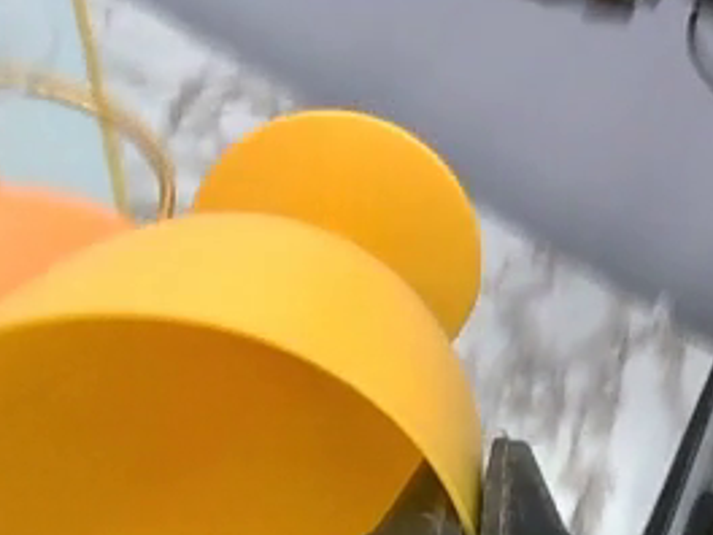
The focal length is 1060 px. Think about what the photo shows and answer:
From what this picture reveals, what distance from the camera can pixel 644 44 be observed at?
811 millimetres

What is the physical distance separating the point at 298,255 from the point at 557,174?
2.596 feet

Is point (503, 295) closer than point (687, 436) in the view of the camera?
No

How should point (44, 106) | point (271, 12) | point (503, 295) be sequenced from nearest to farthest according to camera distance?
point (44, 106), point (503, 295), point (271, 12)

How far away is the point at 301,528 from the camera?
0.547 ft

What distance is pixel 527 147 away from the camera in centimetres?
91.2

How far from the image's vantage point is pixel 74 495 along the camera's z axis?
6.24 inches

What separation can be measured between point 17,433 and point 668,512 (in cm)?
64.2

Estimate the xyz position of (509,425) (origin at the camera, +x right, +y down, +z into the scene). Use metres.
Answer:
(0.109, 0.112, 0.743)

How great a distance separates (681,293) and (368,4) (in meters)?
0.368

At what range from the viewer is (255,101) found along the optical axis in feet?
3.063

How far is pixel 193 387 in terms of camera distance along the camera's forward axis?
0.533 ft

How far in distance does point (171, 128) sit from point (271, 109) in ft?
0.307

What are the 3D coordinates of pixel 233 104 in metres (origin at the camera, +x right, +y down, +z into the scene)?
(-0.099, -0.135, 0.922)

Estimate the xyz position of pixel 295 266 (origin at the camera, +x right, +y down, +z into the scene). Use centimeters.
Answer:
(-0.7, 0.0, 14.0)

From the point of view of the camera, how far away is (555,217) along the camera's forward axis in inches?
36.87

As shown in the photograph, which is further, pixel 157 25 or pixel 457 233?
pixel 157 25

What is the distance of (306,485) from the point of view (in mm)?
166

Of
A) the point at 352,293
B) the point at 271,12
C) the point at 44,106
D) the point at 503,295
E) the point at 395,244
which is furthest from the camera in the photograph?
the point at 271,12

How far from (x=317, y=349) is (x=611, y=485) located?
0.654m

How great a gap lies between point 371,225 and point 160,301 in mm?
150

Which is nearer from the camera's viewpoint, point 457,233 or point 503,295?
point 457,233

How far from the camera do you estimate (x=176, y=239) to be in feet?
0.470
